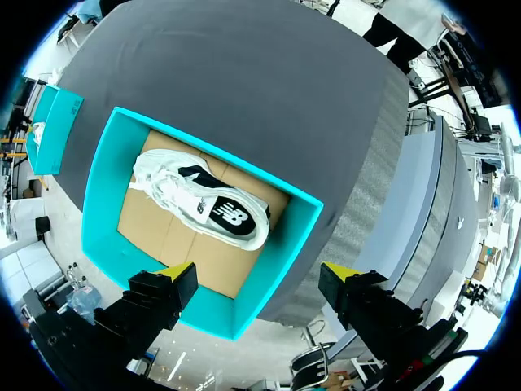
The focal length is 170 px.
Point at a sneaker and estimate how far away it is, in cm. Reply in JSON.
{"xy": [204, 204], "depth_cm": 24.8}
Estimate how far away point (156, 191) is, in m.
0.237
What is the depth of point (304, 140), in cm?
34.8
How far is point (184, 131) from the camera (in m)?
0.326
